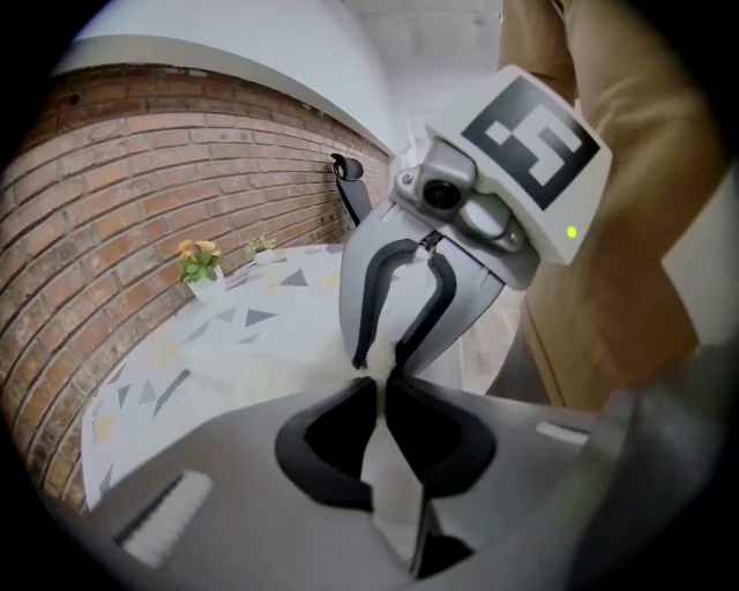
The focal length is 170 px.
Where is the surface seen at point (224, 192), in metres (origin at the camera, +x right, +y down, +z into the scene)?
(-0.449, -0.313, 0.391)

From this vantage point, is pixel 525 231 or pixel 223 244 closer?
pixel 525 231

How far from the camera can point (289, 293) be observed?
30.5 cm

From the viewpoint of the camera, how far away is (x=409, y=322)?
205mm

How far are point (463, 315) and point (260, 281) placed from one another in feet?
1.409

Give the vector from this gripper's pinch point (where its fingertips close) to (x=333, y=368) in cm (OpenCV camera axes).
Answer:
(-4.6, 2.2, 5.4)

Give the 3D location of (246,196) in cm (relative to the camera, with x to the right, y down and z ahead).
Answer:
(-42.3, -33.1, 46.9)

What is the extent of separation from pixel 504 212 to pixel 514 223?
1.1cm

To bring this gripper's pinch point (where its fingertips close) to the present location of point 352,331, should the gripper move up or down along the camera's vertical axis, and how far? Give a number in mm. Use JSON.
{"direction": "up", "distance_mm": 26}

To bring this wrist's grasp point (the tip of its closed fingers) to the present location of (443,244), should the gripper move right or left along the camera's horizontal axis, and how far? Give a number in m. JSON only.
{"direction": "right", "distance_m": 0.041}

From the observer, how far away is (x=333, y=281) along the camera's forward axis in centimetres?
32.3

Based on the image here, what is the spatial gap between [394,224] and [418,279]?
0.598 feet

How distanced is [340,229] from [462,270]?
1.113 m

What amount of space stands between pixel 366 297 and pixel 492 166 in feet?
0.361

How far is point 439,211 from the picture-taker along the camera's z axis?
10.0 centimetres

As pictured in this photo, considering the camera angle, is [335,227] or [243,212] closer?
[243,212]

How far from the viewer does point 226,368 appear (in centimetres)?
16.8

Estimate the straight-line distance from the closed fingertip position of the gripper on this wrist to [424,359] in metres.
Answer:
0.031

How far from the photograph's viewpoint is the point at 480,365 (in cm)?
87.9

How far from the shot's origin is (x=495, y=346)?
0.952 metres

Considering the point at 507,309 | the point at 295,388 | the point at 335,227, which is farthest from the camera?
the point at 507,309

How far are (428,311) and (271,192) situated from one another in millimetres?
743

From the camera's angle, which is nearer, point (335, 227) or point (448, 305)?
point (448, 305)

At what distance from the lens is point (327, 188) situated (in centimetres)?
90.8

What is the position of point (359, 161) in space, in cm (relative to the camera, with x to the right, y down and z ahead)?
(-9.7, -114.4, 127.4)

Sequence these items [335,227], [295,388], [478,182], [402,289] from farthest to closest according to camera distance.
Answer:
1. [335,227]
2. [402,289]
3. [295,388]
4. [478,182]

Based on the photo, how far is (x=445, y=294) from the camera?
10.9cm
